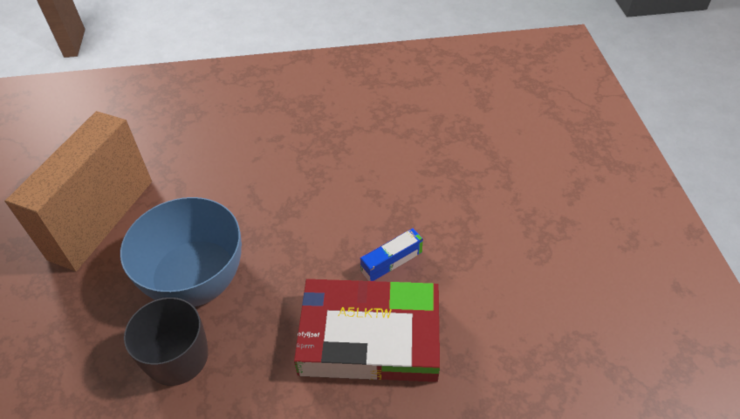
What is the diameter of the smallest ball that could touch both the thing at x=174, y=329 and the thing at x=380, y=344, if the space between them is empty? around 8.2 centimeters
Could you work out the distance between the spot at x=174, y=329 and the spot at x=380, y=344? around 20.0 centimeters
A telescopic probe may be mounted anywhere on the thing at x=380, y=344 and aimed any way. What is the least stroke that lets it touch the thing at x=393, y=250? around 1.6 centimeters
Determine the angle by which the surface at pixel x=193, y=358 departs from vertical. around 3°
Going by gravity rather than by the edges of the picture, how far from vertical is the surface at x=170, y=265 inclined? around 90°
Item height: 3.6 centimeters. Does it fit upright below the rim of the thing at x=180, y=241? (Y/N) Y
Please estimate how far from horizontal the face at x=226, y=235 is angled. around 68°
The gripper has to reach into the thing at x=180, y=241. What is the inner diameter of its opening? around 11.0 centimeters
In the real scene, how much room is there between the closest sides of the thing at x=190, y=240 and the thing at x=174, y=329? around 0.4 centimeters
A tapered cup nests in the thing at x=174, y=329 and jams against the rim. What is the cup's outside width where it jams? around 6.3 centimeters
